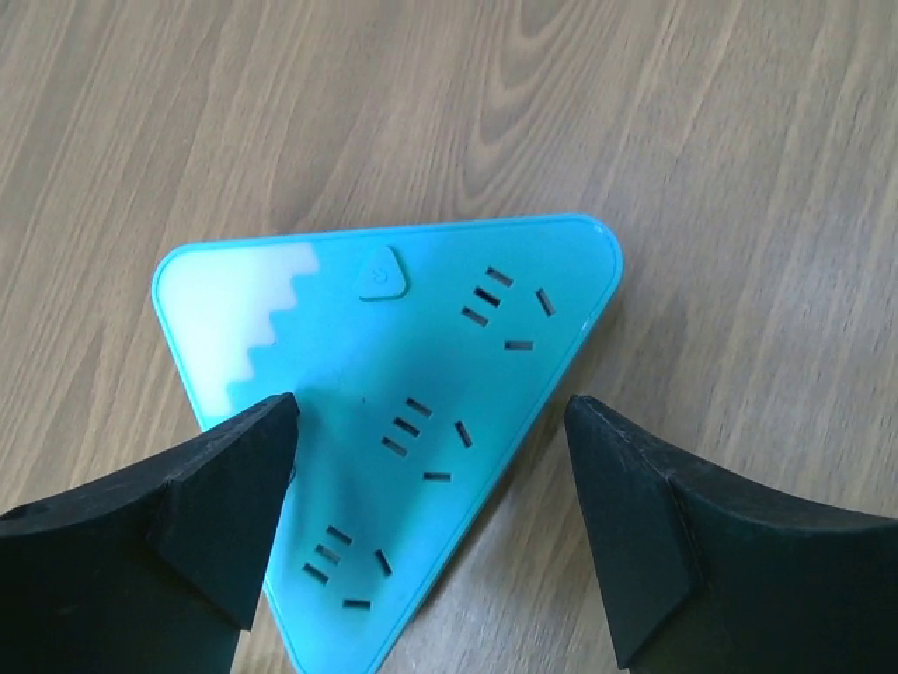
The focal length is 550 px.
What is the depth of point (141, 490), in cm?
8.2
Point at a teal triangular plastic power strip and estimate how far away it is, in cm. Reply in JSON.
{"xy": [423, 343], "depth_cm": 14.6}
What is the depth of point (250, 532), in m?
0.115
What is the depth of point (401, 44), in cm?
20.8
